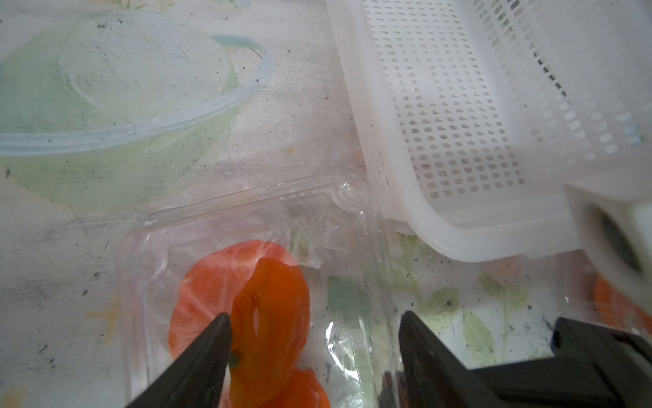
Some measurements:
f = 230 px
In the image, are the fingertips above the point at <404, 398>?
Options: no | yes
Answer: yes
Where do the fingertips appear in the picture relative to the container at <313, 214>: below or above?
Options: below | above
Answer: below
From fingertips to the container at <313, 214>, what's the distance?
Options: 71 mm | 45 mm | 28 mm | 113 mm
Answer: 113 mm
